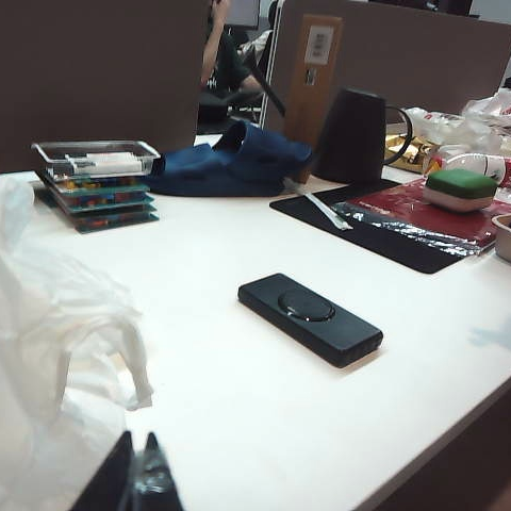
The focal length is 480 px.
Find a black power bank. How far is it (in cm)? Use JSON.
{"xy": [332, 332], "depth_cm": 45.9}
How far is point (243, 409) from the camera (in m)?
0.383
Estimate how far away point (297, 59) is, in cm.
88.4
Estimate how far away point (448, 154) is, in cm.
106.5
